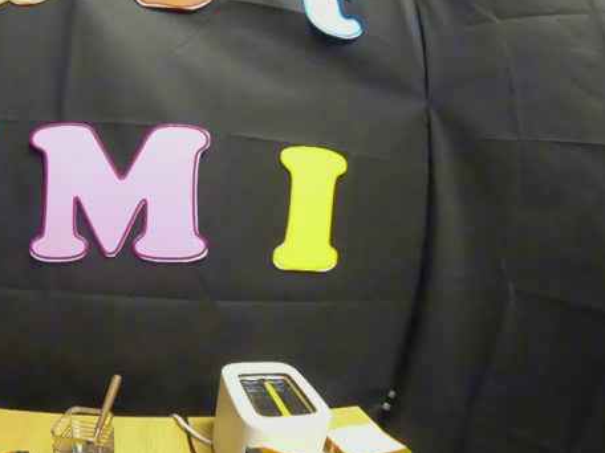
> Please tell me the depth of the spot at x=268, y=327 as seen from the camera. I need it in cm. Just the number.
97.8
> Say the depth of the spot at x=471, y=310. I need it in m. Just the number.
1.040
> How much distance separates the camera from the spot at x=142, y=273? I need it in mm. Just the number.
844
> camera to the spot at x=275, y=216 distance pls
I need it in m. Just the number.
0.991
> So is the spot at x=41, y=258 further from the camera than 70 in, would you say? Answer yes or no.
No.
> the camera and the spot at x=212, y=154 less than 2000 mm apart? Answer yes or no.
Yes.
